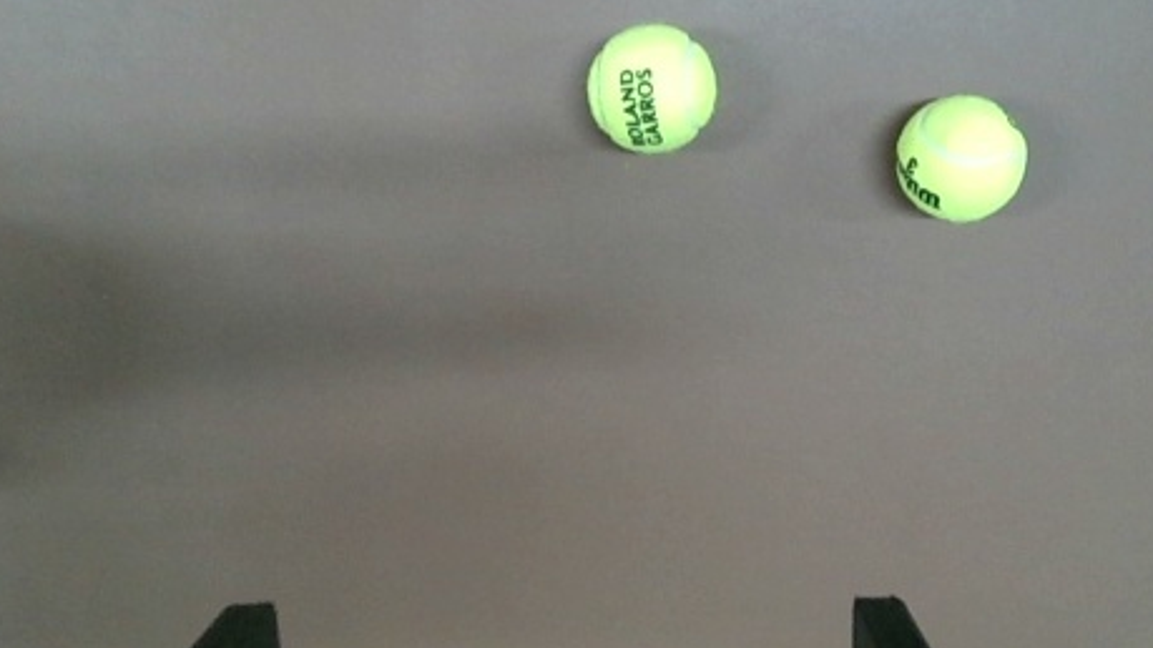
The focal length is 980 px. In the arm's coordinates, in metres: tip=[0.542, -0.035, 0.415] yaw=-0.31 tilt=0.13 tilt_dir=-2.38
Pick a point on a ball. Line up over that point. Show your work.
Ball: pixel (651, 84)
Going straight down, the gripper lands at: (649, 202)
Error right in the picture: about 0.004 m
Error up in the picture: about 0.072 m
Picture right, in the arm's axes = (cos(yaw), sin(yaw)) = (cos(-0.31), sin(-0.31)) = (0.952, -0.305)
Picture up, in the arm's axes = (-sin(yaw), cos(yaw)) = (0.305, 0.952)
Move = error right * picture right + error up * picture up = 0.004 * (0.952, -0.305) + 0.072 * (0.305, 0.952) = (0.026, 0.067) m
Goal = tip + move = (0.542, -0.035) + (0.026, 0.067) = (0.568, 0.032) m
Distance to move = sqrt(0.026^2 + 0.067^2) = 0.072 m
Lined up before the move (within 0.02 m)? 0.072 >= 0.02, so no
